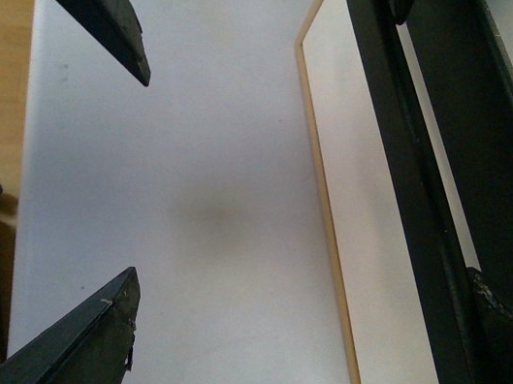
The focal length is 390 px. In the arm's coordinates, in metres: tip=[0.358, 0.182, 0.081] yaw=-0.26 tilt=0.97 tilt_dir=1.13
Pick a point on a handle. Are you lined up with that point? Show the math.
Handle: pixel (415, 179)
Going straight down, the gripper lands at: (208, 326)
Error right in the picture ≈ 0.028 m
Error up in the picture ≈ 0.024 m
Picture right, in the arm's axes = (cos(yaw), sin(yaw)) = (cos(-0.26), sin(-0.26)) = (0.966, -0.257)
Picture up, in the arm's axes = (-sin(yaw), cos(yaw)) = (0.257, 0.966)
Move = error right × picture right + error up × picture up = 0.028 × (0.966, -0.257) + 0.024 × (0.257, 0.966) = (0.033, 0.016) m
Goal = tip + move = (0.358, 0.182) + (0.033, 0.016) = (0.391, 0.198) m
Distance to move = √(0.033² + 0.016²) = 0.037 m
Lined up (within 0.02 m)? 0.037 ≥ 0.02, so no
